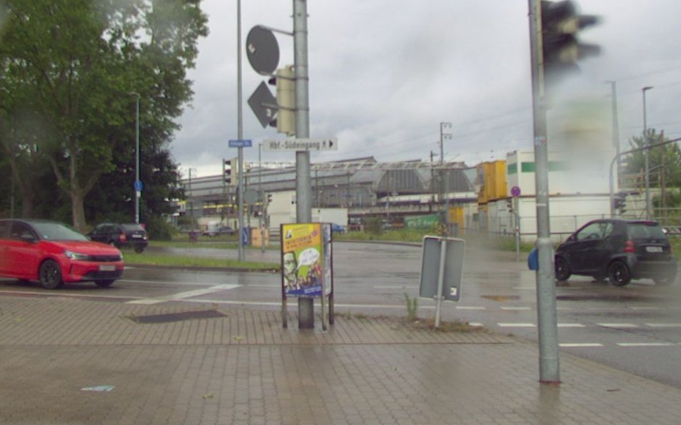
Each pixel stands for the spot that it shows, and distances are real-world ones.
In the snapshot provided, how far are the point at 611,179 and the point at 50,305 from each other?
41660 millimetres

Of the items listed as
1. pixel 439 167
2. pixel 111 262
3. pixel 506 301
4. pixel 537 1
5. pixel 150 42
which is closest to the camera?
pixel 537 1

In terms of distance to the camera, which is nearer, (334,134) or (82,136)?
(334,134)

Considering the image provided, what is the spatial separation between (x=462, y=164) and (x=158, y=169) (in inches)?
848

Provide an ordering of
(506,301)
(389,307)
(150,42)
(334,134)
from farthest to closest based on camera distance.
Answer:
1. (150,42)
2. (506,301)
3. (389,307)
4. (334,134)

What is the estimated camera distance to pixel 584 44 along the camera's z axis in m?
6.37

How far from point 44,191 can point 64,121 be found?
6837 mm

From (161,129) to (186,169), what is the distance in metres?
4.53

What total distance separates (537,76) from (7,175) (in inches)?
2539

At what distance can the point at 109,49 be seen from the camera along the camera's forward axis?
47.7 meters

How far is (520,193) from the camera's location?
41.2 m

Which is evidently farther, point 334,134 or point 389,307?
point 389,307

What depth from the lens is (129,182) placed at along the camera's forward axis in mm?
48867

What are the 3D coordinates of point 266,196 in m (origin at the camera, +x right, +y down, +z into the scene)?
(-4.18, -0.84, 40.71)

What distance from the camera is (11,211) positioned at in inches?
2281

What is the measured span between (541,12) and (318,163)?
43.1 m

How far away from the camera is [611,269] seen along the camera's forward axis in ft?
57.7

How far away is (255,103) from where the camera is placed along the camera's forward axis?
8780 mm

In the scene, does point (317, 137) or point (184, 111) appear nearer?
point (317, 137)

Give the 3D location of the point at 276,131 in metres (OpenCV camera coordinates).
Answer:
(-0.81, -0.97, 9.10)

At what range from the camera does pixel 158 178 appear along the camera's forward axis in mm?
50010

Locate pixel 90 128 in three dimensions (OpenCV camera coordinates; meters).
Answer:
(-15.37, -5.00, 44.31)

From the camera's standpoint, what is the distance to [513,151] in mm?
46679
